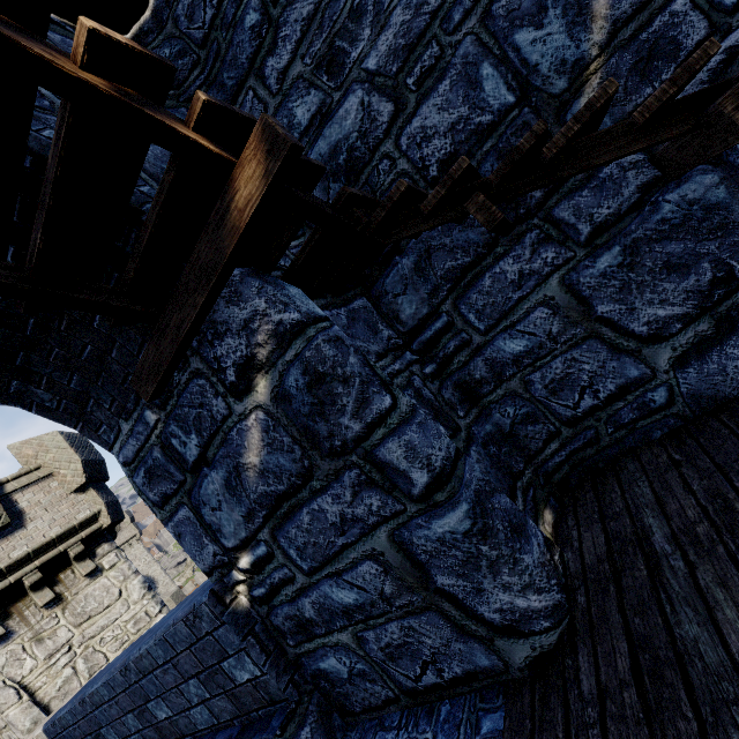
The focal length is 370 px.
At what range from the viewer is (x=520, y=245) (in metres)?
2.87

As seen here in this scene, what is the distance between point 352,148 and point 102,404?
293 centimetres

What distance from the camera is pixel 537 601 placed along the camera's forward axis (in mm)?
1912

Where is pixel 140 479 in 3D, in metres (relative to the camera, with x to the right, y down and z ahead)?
(-1.89, 0.91, 3.05)

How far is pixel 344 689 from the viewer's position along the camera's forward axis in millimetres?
2742

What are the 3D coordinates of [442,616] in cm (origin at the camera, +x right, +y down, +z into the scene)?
(43, 144, 215)

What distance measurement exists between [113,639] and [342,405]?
12.2 m

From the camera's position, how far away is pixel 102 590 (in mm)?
10148

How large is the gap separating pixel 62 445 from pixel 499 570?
13286mm

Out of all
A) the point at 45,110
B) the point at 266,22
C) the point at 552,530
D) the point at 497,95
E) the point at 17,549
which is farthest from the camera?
the point at 17,549

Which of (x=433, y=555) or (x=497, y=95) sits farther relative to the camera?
(x=497, y=95)

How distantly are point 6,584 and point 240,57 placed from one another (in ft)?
40.2

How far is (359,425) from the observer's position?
2.02 meters

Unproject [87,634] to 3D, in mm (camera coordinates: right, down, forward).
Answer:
(-7211, 6768, 9438)

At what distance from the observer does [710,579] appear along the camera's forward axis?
5.73ft

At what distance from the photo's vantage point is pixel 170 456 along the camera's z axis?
279 centimetres

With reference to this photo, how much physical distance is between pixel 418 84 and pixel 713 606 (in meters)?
3.64

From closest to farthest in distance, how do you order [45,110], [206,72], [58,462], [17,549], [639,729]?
[639,729] → [45,110] → [206,72] → [17,549] → [58,462]

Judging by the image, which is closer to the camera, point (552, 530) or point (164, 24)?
point (552, 530)

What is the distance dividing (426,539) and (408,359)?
1523mm

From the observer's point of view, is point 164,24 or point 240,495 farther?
point 164,24

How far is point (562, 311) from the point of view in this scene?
2.88m

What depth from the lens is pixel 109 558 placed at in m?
10.7
